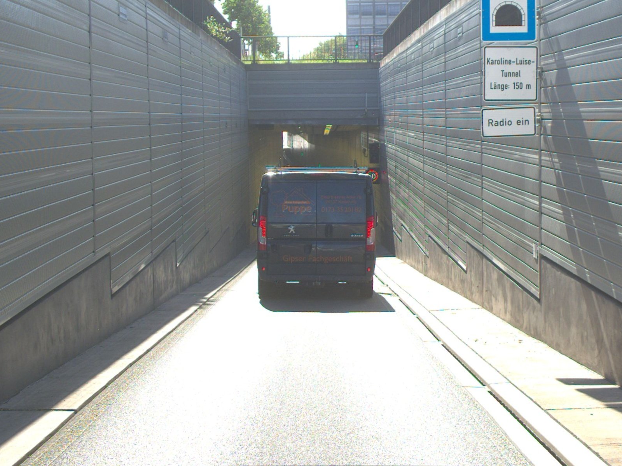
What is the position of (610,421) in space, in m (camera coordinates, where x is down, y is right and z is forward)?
(1.34, 2.14, 9.49)

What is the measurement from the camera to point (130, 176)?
1627cm

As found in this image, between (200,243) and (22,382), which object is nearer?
(22,382)

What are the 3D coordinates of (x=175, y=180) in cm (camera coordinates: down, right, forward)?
(-83, -215, 2114)

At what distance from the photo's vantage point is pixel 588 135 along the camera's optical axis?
12.4 m

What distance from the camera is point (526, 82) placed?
14.2 meters

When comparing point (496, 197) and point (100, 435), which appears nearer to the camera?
point (100, 435)

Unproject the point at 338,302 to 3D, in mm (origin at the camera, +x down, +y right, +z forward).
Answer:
(1131, 447, 21828)

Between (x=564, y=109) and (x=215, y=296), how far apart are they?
32.6 feet

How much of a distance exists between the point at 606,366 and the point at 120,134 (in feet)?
21.5

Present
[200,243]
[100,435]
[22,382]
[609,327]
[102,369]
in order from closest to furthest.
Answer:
[100,435]
[22,382]
[609,327]
[102,369]
[200,243]

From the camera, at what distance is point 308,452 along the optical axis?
851 cm

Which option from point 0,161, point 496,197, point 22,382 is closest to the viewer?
point 0,161

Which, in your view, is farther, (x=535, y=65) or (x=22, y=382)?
(x=535, y=65)

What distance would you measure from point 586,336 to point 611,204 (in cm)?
170

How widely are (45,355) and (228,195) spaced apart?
21956mm

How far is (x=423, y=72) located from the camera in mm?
32466

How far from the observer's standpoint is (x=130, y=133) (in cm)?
1643

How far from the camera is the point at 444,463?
8095 millimetres

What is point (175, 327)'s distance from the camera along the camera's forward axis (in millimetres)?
16848

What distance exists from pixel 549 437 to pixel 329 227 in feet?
43.3

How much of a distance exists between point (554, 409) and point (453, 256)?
1586 centimetres

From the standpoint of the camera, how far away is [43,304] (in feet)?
37.4
